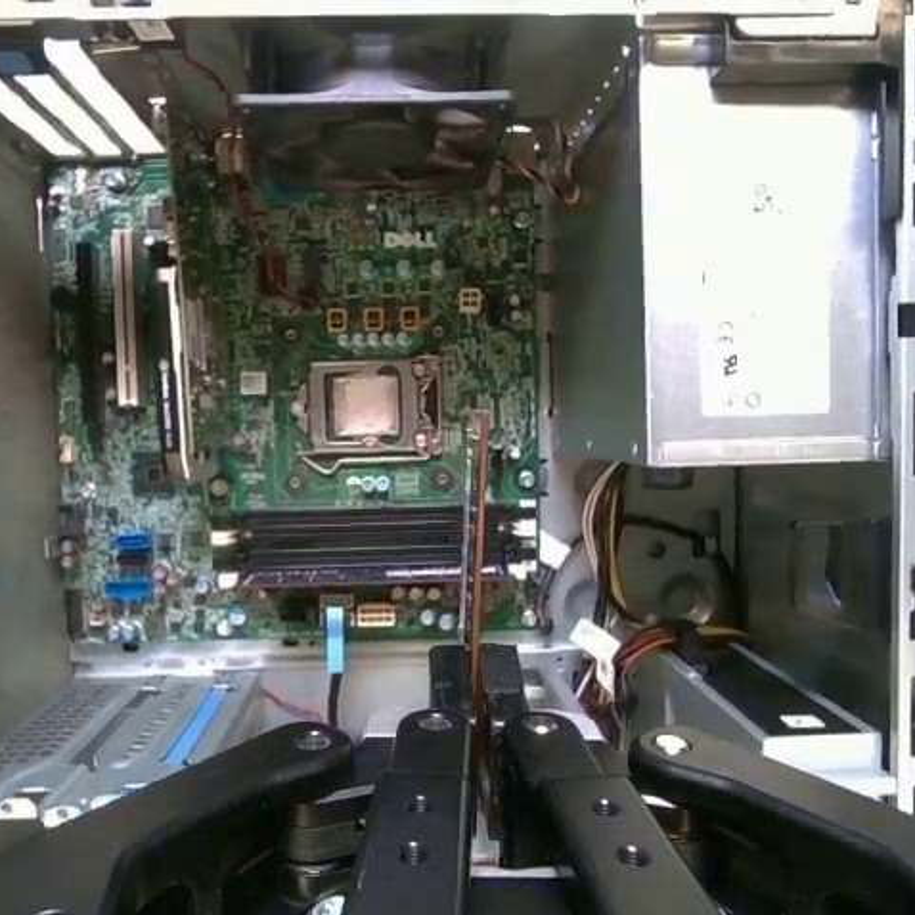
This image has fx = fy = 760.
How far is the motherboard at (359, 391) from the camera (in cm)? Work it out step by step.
True span ~ 24.4 cm
Edge pixels: (59, 393), (537, 390)
Apparent span = sqrt((537 - 59)**2 + (393 - 390)**2) = 478 px
Depth = focal length * true span / apparent span = 760 * 24.4 / 478 = 38.8 cm
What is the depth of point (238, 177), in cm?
37.2
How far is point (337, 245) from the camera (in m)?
0.384
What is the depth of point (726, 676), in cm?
31.7
